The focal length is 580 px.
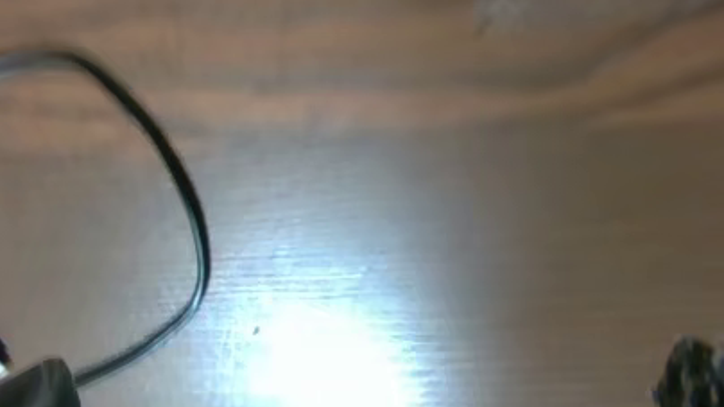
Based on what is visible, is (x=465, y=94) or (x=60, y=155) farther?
(x=60, y=155)

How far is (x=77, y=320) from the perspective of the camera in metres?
0.26

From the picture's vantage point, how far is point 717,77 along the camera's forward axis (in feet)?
0.68

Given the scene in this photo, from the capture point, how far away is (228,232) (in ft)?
0.79

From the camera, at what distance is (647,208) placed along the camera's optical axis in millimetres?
222

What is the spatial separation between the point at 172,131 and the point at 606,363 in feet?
0.66

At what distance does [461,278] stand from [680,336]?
0.09 meters

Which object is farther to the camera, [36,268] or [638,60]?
[36,268]

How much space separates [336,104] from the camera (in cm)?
22.1

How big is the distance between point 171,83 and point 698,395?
7.89 inches

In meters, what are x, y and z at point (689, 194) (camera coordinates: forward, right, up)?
(0.219, 0.123, 0.003)

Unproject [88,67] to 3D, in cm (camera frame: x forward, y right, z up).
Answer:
(22.5, -10.7, 5.4)

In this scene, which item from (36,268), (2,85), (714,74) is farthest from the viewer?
(36,268)

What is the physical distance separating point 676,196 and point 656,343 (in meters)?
0.06

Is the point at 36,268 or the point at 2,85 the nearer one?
the point at 2,85

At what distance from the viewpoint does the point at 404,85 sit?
217mm

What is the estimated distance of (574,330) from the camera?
0.24 meters

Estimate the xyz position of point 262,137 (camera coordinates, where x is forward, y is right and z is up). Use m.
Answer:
(0.227, -0.039, 0.026)

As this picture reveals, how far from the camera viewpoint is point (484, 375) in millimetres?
247

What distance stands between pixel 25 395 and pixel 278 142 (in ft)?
0.51

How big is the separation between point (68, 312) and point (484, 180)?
18.9 cm

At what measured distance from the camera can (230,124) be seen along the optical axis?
227mm

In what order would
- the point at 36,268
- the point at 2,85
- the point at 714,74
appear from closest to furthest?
the point at 714,74
the point at 2,85
the point at 36,268
